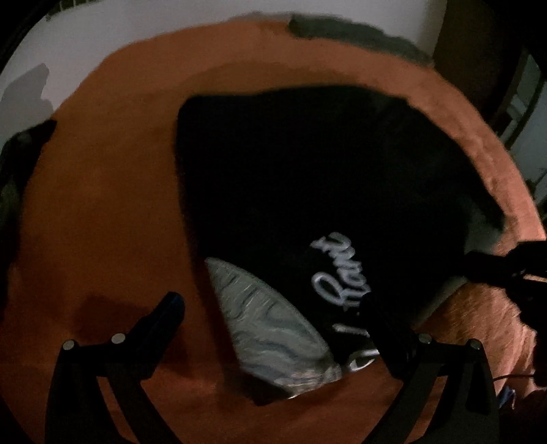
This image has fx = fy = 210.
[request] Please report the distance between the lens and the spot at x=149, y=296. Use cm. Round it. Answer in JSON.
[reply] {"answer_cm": 11}
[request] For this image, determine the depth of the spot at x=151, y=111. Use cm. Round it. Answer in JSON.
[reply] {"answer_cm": 19}
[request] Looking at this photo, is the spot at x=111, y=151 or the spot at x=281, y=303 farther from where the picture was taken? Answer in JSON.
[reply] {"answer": "spot at x=111, y=151"}
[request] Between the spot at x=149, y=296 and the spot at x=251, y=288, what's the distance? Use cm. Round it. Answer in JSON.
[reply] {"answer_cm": 7}
